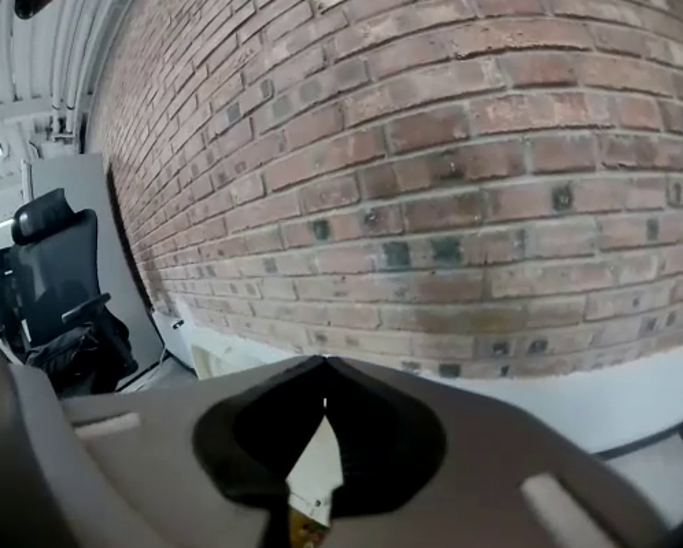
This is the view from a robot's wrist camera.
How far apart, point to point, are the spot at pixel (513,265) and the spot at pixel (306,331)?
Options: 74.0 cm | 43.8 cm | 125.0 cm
43.8 cm
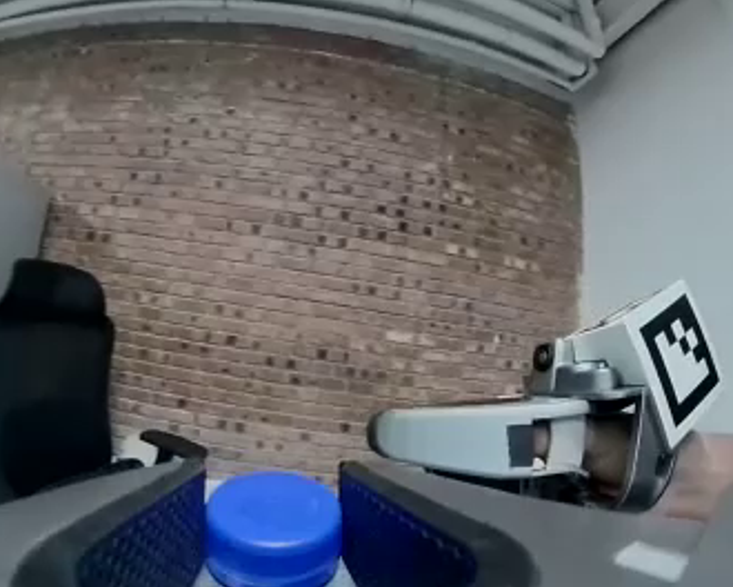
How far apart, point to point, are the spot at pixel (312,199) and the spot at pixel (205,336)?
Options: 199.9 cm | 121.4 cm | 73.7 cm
73.7 cm
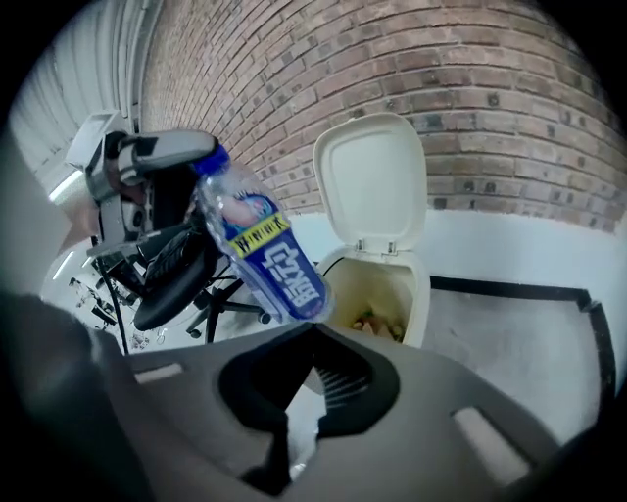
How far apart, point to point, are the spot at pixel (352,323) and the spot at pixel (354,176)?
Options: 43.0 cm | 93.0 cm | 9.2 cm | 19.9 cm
43.0 cm
